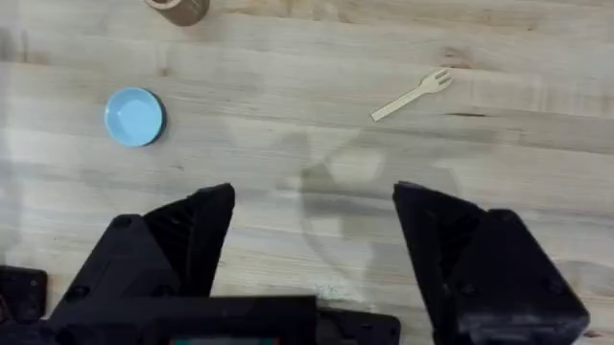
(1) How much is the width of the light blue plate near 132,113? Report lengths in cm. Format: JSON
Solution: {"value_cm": 7.7}
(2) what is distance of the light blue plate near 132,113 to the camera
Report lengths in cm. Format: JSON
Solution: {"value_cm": 47.6}
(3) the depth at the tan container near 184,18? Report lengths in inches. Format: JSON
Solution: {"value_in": 17.7}
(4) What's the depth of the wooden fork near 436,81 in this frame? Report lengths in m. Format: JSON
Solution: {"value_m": 0.453}
